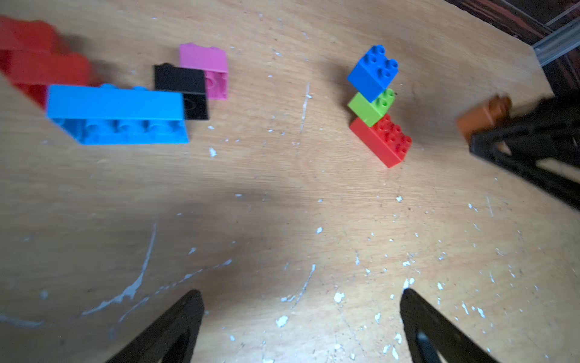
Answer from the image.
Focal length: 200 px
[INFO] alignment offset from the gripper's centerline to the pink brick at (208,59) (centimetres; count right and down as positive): (-6.5, -9.7)
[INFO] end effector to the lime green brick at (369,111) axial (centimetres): 13.9
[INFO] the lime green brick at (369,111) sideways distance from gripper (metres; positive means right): +0.070
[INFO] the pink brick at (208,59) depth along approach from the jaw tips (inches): 4.3
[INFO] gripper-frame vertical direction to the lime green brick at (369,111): up
